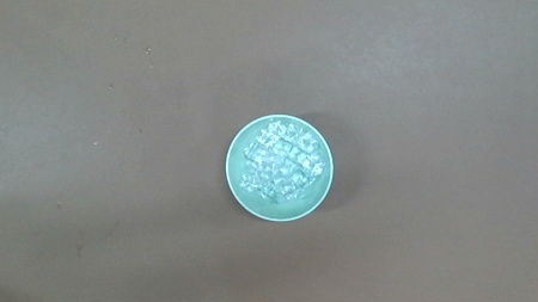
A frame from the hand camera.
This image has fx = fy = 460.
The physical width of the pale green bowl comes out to 14 cm.
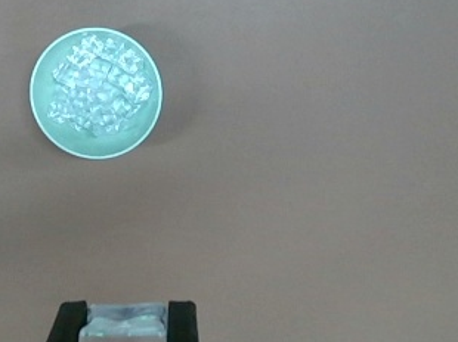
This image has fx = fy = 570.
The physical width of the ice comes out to 10 cm.
